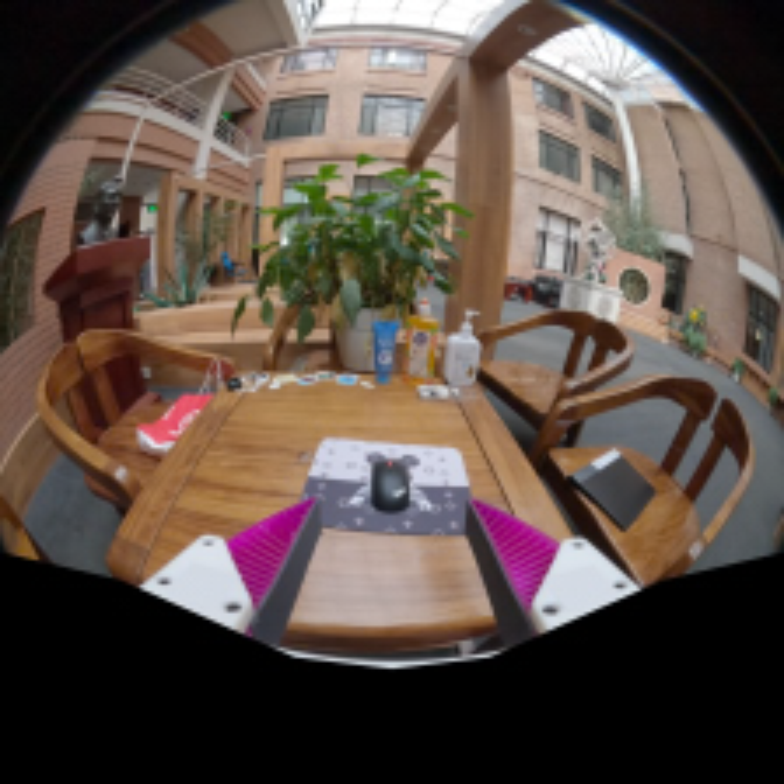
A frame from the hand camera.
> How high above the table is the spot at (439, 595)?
0.000 m
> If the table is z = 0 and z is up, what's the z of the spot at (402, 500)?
0.015 m
